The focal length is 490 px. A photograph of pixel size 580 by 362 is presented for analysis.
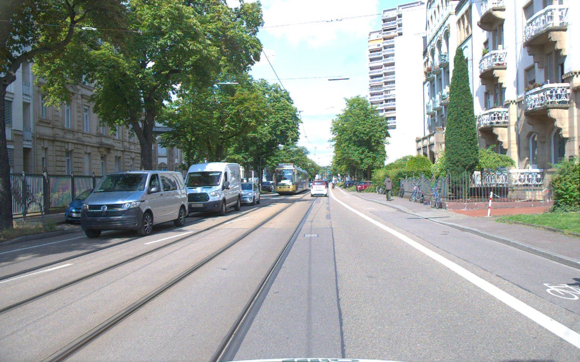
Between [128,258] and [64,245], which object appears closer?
[128,258]

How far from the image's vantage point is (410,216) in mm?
20118

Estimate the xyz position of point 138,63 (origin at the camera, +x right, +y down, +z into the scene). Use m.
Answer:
(-8.39, -5.86, 26.17)

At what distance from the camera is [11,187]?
626 inches

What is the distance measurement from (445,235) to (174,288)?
8.56 meters

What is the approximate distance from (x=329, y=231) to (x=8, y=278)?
8.65m

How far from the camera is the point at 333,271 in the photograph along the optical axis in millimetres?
8226

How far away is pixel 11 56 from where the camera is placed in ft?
55.7

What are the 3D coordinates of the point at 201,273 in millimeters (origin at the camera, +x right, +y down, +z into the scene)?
(-1564, 1526, 8196)

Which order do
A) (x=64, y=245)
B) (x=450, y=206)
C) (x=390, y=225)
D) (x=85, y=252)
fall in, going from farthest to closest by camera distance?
(x=450, y=206), (x=390, y=225), (x=64, y=245), (x=85, y=252)

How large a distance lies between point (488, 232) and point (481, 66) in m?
22.0

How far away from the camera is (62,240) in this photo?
49.0ft

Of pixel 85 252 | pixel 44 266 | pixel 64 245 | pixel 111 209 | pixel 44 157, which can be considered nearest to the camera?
pixel 44 266

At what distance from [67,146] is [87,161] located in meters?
3.95

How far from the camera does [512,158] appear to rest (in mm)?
24914

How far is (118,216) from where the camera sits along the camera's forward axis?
46.0ft

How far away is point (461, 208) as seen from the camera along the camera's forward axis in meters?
22.1

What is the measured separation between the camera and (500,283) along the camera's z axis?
7217 mm

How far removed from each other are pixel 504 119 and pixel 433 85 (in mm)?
22144

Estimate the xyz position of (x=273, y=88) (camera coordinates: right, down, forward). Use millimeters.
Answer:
(-3261, -13193, 75603)

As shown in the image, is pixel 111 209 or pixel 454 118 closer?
pixel 111 209

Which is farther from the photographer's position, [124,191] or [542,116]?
[542,116]

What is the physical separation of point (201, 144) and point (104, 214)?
3014 cm
